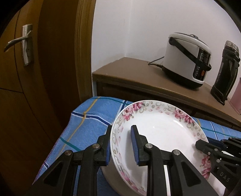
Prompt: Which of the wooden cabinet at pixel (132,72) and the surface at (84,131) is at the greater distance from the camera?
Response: wooden cabinet at pixel (132,72)

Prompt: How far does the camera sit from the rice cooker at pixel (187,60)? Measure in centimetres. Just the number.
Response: 23.8

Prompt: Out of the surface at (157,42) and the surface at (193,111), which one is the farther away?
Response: surface at (157,42)

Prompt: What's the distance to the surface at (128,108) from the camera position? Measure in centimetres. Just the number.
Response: 13.8

